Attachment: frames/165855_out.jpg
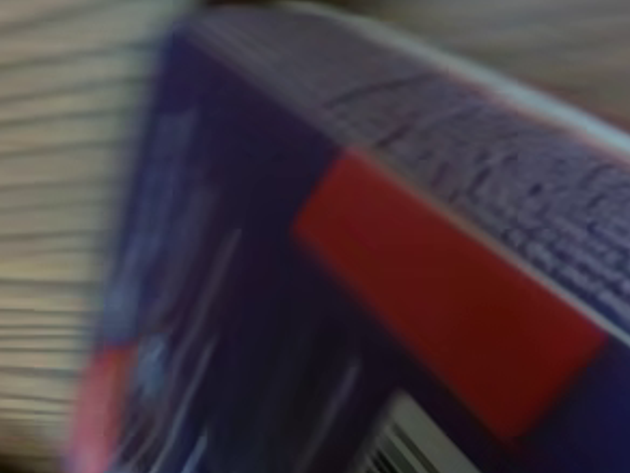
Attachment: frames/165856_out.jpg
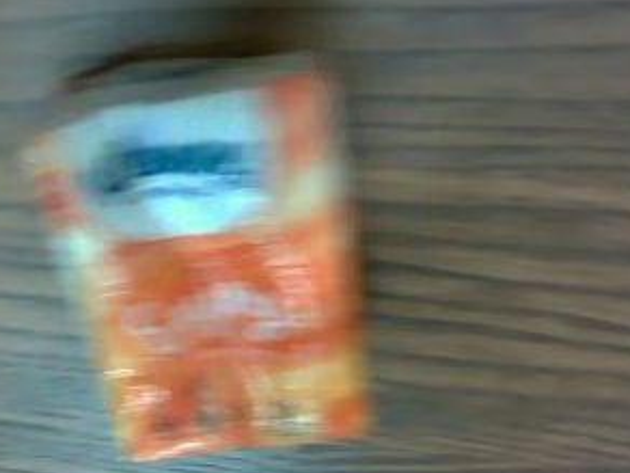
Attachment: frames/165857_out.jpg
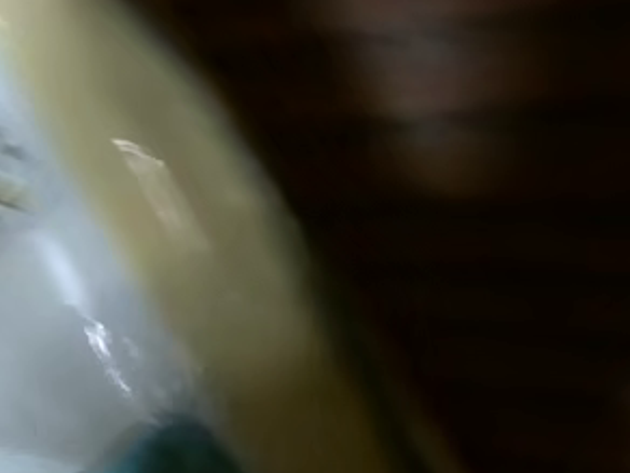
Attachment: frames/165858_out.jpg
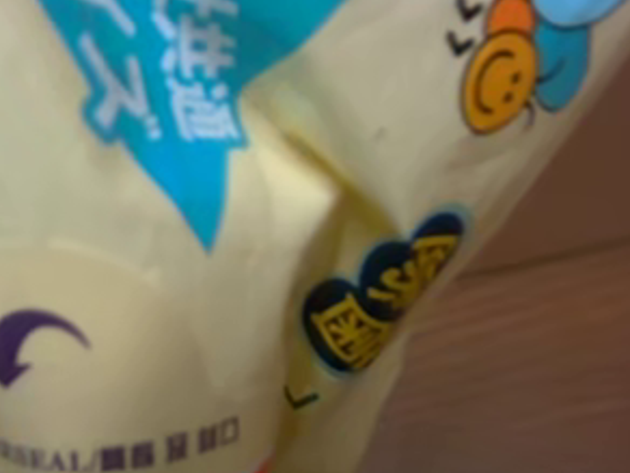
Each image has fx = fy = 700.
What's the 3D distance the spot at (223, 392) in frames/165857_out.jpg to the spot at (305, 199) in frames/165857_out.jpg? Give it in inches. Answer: 1.2 inches or so.
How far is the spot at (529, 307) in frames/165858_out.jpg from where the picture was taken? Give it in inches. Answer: Estimated at 14.9 inches.
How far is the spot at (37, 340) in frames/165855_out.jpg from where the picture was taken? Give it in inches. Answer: 7.5 inches, roughly.
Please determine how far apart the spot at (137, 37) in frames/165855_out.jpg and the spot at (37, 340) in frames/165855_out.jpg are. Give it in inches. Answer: That's roughly 3.6 inches.
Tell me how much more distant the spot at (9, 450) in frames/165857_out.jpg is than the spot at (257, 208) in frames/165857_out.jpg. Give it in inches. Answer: 0.8 inches, approximately.
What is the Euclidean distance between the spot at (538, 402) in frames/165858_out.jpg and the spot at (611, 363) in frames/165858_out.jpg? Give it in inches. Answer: Around 1.6 inches, point to point.
